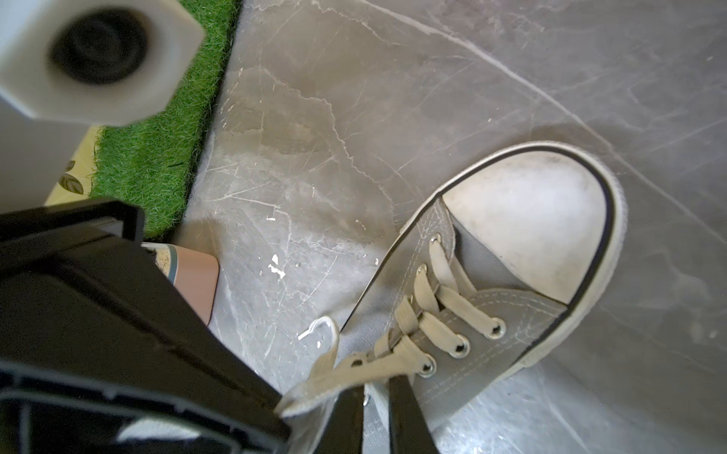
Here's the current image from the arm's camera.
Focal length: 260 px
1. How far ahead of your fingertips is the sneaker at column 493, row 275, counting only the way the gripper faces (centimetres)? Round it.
3 centimeters.
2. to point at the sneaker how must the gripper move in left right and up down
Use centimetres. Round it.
Right by 5 centimeters; up by 2 centimeters.
